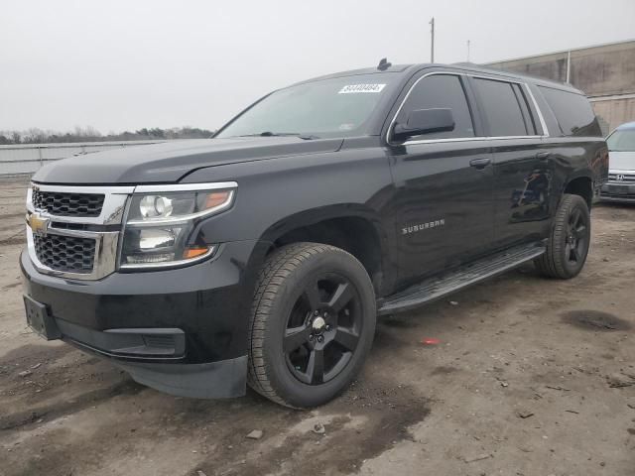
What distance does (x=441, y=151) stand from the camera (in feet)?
11.4

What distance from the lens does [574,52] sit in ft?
128

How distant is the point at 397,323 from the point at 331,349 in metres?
1.27

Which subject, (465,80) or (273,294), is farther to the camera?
(465,80)

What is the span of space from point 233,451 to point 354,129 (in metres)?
1.91

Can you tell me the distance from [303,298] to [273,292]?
0.75 ft

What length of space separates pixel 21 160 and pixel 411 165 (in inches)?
927

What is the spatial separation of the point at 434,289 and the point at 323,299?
1.02 m

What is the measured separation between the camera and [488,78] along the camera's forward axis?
167 inches

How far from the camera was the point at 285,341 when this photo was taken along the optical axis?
2.55 m

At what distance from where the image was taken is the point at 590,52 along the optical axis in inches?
1497

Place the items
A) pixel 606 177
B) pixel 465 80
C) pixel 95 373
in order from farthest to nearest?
pixel 606 177
pixel 465 80
pixel 95 373

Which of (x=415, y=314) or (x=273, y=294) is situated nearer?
(x=273, y=294)

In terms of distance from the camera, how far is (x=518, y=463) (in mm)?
2260

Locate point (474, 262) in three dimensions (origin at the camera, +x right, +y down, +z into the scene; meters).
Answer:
(1.21, 0.19, 4.02)

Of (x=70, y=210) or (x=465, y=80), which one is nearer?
(x=70, y=210)

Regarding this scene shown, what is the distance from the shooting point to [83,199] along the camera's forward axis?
7.85ft

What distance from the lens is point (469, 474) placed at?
2.20m

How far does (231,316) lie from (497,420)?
4.71ft

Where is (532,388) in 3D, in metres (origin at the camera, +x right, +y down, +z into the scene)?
(1.22, 0.85, 2.95)

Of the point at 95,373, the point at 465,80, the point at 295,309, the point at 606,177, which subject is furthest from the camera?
the point at 606,177

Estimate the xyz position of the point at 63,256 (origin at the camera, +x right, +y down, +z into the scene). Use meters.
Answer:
(-1.22, 0.09, 2.49)

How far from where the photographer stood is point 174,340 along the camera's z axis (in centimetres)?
228
